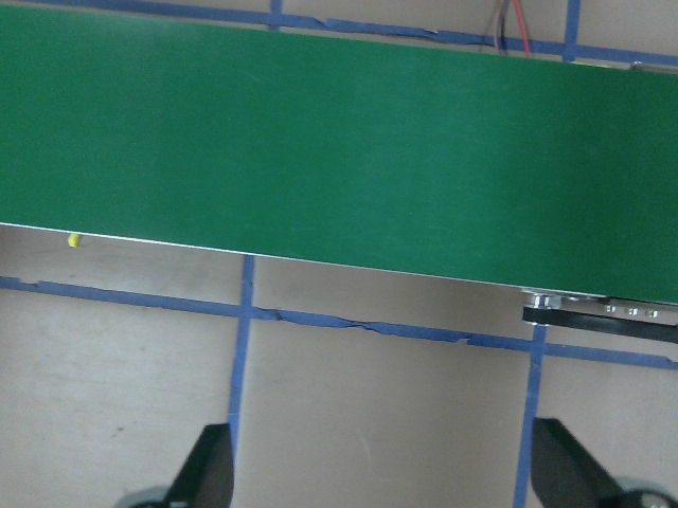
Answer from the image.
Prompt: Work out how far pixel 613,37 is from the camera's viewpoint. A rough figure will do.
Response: 40 centimeters.

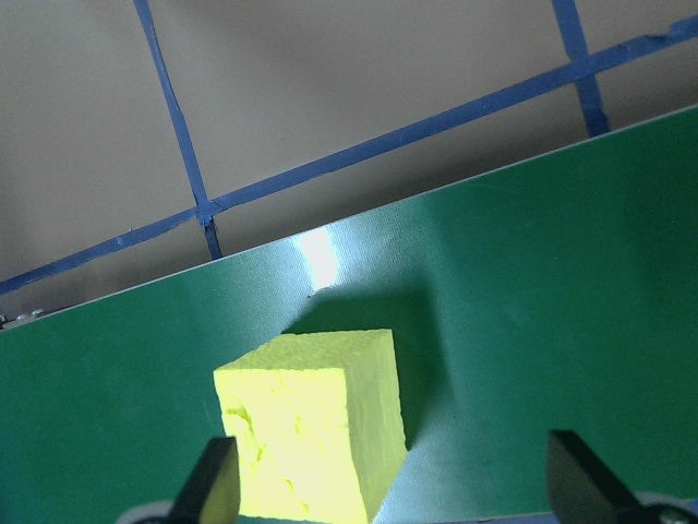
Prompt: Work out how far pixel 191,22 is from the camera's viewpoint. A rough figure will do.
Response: 32 centimeters.

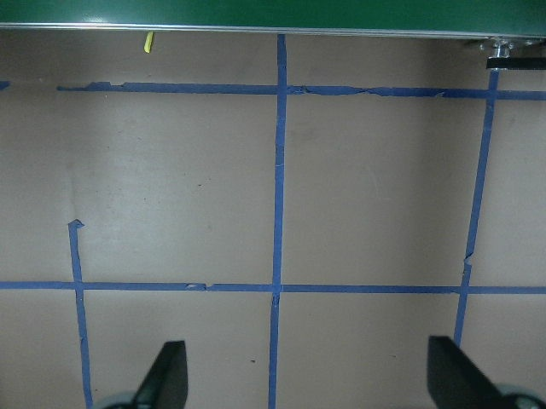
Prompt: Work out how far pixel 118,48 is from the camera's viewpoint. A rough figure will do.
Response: 43 centimeters.

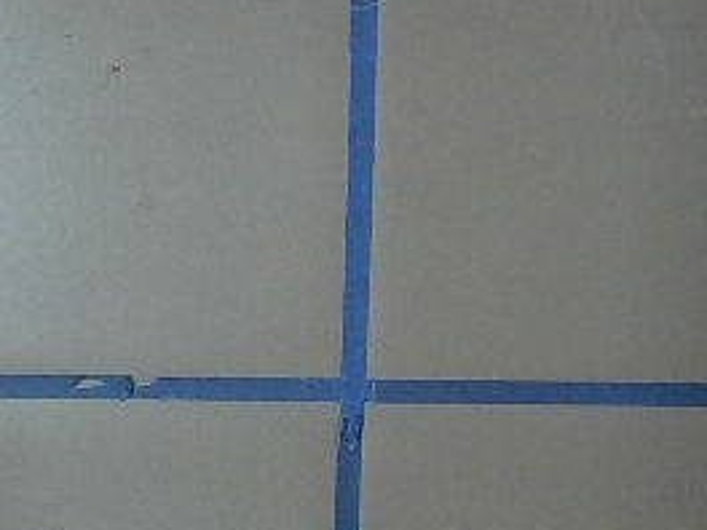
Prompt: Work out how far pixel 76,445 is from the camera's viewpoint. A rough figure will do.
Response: 52 centimeters.

